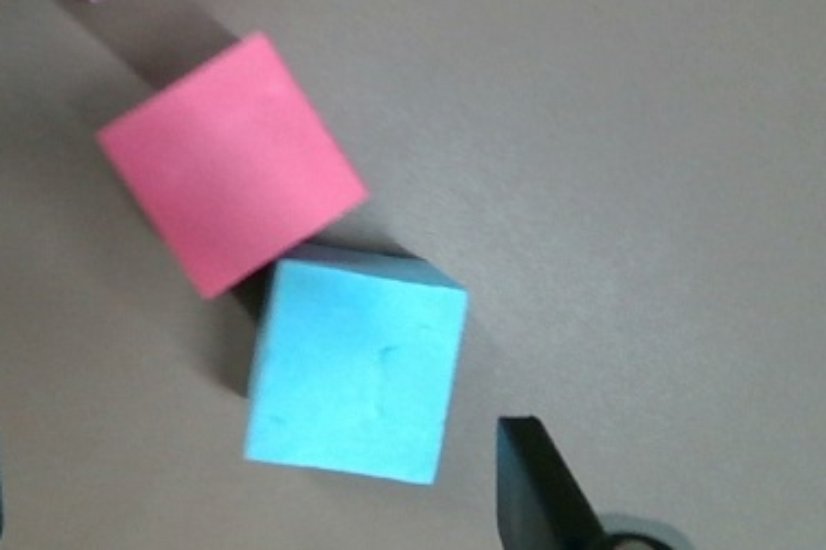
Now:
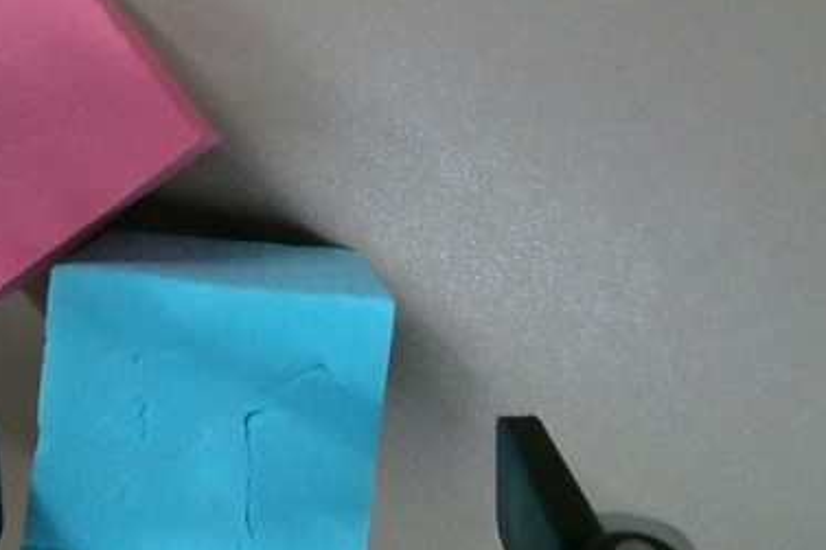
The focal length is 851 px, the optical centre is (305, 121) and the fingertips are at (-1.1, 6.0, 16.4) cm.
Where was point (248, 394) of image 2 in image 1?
[384, 337]
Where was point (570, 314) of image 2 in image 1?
[560, 311]
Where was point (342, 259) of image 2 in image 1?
[426, 267]
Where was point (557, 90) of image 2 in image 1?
[562, 168]
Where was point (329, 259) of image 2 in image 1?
[419, 266]
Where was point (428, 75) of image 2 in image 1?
[481, 153]
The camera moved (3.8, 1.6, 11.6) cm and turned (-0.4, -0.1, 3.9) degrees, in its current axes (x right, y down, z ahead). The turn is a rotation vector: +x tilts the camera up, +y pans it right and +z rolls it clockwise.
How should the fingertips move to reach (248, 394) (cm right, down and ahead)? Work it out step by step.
Same point in image 1: (384, 337)
Lens distortion: small
Without the rotation = (384, 337) rotated by (0.4, 0.1, -3.9) degrees = (400, 325)
Shift in x = 400 - 248 = 152 px
Pixels from centre = 400 - 305 = 95 px
Depth = (focal length * move right - pixels from centre * move ahead) / shift = (851 * 3.8 - 95 * 11.6) / 152 = (3233.8 - 1102) / 152 = 2131.8 / 152 = 14.0 cm
Right of the camera = (x - centre x) * depth / focal length = (248 - 305) * 14.0 / 851 = -0.9 cm
Down from the camera = (y - centre y) * depth / focal length = (394 - 121) * 14.0 / 851 = 4.5 cm
Offset = (right, down, depth) - fingertips = (-0.9, 4.5, 14.0) - (-1.1, 6.0, 16.4) = (0.2, -1.5, -2.4) cm
Between the fingers? maybe
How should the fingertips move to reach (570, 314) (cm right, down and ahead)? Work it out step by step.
Same point in image 1: (560, 311)
Lens distortion: small
Without the rotation = (560, 311) rotated by (0.4, 0.1, -3.9) degrees = (573, 287)
Shift in y = 287 - 314 = -27 px
Pixels from centre = 287 - 121 = 166 px
Depth = (focal length * move down - pixels from centre * move ahead) / shift = (851 * 1.6 - 166 * 11.6) / (-27) = (1361.6 - 1925.6) / (-27) = -564 / (-27) = 20.9 cm
Right of the camera = (x - centre x) * depth / focal length = (570 - 305) * 20.9 / 851 = 6.5 cm
Down from the camera = (y - centre y) * depth / focal length = (314 - 121) * 20.9 / 851 = 4.7 cm
Offset = (right, down, depth) - fingertips = (6.5, 4.7, 20.9) - (-1.1, 6.0, 16.4) = (7.6, -1.3, 4.5) cm
Between the fingers? no
